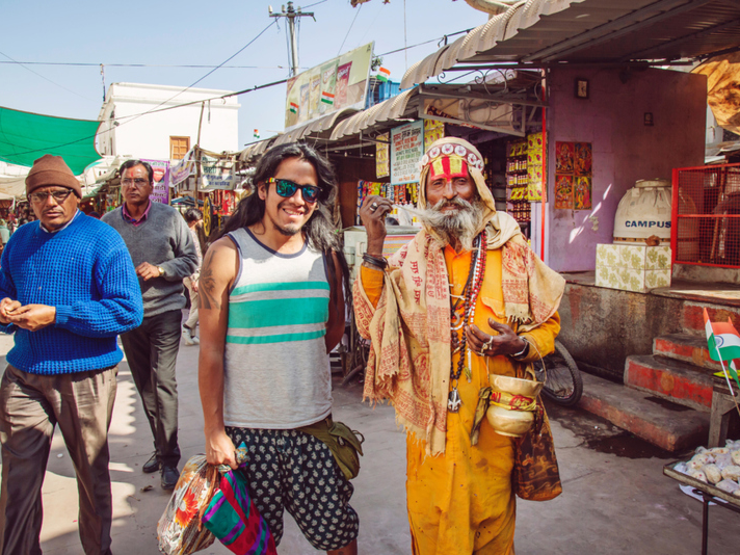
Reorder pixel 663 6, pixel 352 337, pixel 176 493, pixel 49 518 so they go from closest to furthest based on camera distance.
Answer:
pixel 176 493, pixel 49 518, pixel 663 6, pixel 352 337

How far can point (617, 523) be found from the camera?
292 cm

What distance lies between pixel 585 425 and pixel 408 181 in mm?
4406

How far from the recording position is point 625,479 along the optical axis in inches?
135

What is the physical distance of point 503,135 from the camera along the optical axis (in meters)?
7.18

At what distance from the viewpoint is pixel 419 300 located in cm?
206

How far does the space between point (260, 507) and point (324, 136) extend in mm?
8358

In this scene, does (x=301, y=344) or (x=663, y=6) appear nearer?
(x=301, y=344)

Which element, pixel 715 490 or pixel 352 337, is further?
pixel 352 337

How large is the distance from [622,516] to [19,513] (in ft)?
10.5

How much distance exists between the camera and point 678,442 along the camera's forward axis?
374cm

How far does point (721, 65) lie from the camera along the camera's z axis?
788 cm

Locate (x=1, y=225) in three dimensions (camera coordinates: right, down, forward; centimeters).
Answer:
(-1045, -149, 1440)

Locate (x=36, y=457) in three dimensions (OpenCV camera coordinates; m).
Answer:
(-1.55, 0.84, 2.36)

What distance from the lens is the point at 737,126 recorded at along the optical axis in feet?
30.4

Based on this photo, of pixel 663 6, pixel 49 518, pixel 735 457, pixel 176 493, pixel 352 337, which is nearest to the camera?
pixel 176 493

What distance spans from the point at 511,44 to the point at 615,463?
407 cm

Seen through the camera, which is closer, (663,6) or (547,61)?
(663,6)

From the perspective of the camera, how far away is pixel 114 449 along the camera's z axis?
4.07m

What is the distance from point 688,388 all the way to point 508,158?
397cm

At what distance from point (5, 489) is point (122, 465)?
1581 millimetres

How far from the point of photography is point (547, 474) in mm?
1962

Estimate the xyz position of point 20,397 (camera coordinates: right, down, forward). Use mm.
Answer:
(-1618, 555, 2348)
